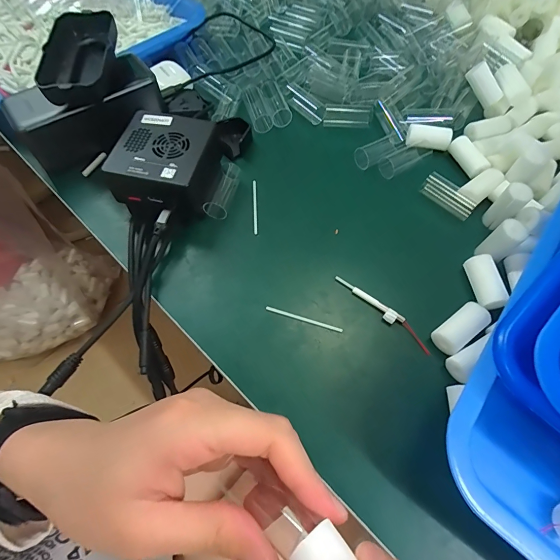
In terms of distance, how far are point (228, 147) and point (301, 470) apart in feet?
0.958

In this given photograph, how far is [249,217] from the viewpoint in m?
0.305

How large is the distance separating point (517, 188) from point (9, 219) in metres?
1.088

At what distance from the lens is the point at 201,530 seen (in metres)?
0.133

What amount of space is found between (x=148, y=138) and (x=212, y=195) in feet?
0.222

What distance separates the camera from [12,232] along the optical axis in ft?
3.001

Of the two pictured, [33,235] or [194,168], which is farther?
[33,235]

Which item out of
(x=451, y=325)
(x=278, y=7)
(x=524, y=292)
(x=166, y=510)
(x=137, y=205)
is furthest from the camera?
(x=278, y=7)

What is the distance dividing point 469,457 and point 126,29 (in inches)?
21.63

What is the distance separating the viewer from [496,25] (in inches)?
15.27

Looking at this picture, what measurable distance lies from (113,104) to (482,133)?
0.358 metres

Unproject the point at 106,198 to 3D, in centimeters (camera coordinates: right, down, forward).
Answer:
(-16.0, -7.5, 31.4)

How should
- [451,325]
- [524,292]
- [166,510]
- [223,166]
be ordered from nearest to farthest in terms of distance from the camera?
[166,510], [524,292], [451,325], [223,166]

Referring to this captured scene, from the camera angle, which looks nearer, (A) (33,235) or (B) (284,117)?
(B) (284,117)

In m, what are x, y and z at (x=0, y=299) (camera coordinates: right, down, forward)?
(-0.737, 0.052, 0.903)

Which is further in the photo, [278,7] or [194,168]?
[278,7]

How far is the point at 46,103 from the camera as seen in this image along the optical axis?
27.8 centimetres

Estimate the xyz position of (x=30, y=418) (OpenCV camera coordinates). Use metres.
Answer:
(-0.136, 0.076, 0.186)

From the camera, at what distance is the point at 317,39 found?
42.6 centimetres

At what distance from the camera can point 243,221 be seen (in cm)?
30.2

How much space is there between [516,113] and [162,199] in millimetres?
372

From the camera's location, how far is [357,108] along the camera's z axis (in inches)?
14.39

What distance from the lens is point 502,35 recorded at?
0.384m
